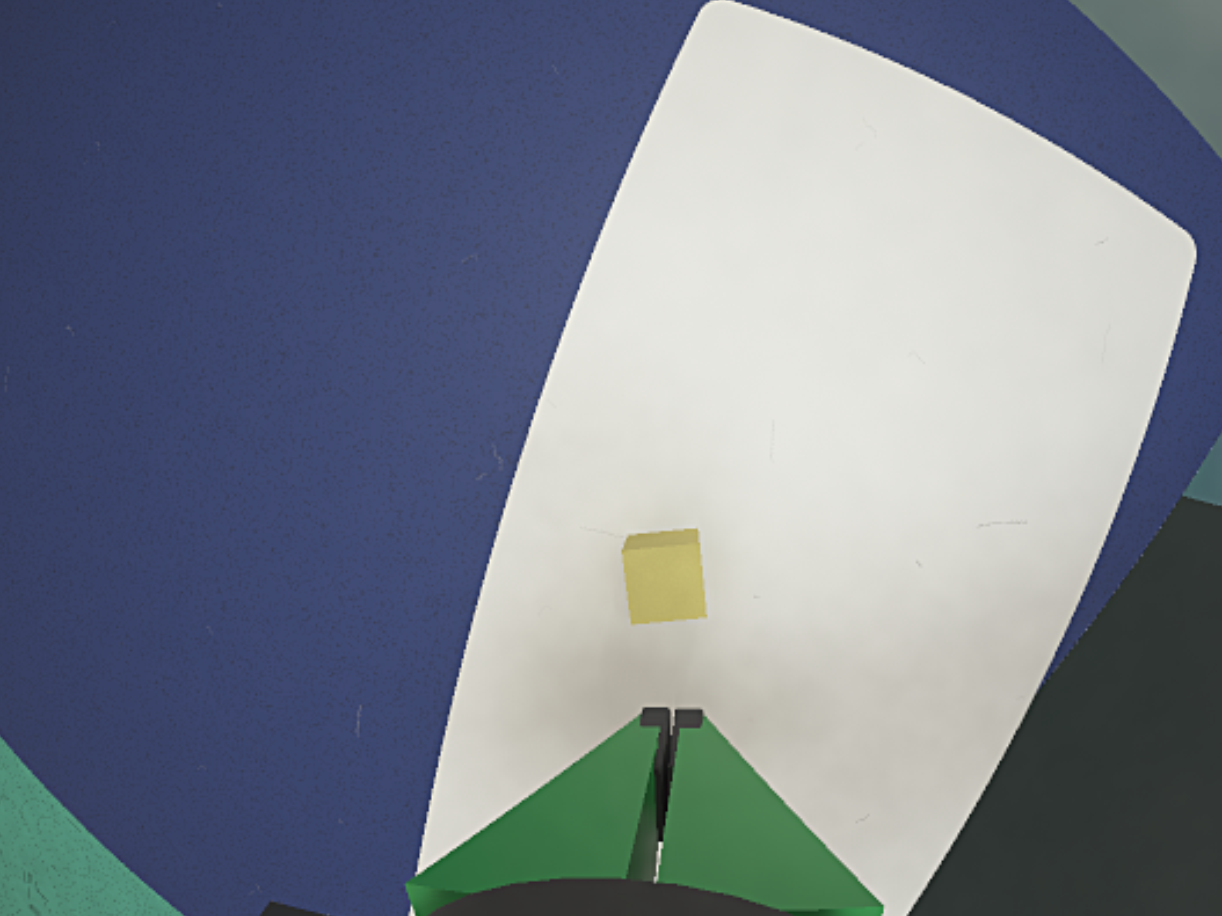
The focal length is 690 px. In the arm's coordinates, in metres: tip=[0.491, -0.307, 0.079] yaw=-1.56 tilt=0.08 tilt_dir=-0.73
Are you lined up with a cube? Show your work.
Cube: at (664, 576)
Spot straight below the gripper: (677, 598)
Error right in the picture ≈ -0.005 m
Error up in the picture ≈ 0.009 m
Picture right, in the arm's axes = (cos(yaw), sin(yaw)) = (cos(-1.56), sin(-1.56)) = (0.011, -1.000)
Picture up, in the arm's axes = (-sin(yaw), cos(yaw)) = (1.000, 0.011)
Move = error right × picture right + error up × picture up = -0.005 × (0.011, -1.000) + 0.009 × (1.000, 0.011) = (0.009, 0.005) m
Target = tip + move = (0.491, -0.307) + (0.009, 0.005) = (0.500, -0.302) m
Distance to move = √(0.009² + 0.005²) = 0.010 m
Lined up (within 0.02 m)? 0.010 < 0.02, so yes
